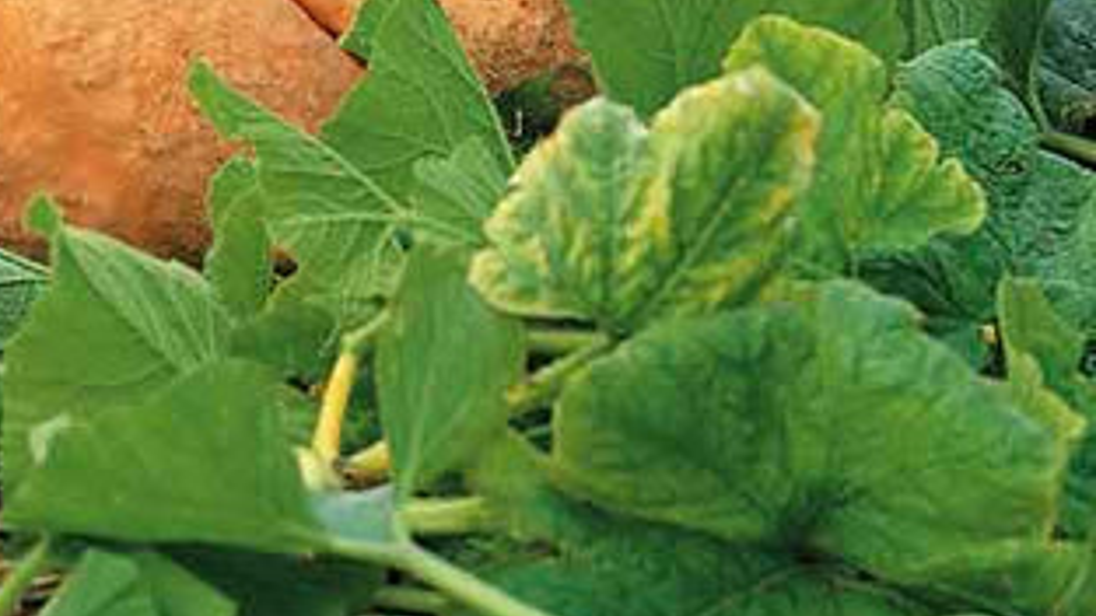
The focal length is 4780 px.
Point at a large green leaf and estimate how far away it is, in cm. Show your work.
Position in the image: (817, 439)
Edges: (565, 397), (1062, 474)
Apparent size = sqrt((1062 - 565)**2 + (474 - 397)**2) = 503 px
Real size ~ 17.6 cm
Distance = focal length * real size / apparent size = 4780 * 17.6 / 503 = 167.3 cm
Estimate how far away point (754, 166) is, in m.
1.708
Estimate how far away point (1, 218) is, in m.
2.105
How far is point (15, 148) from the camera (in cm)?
208.5
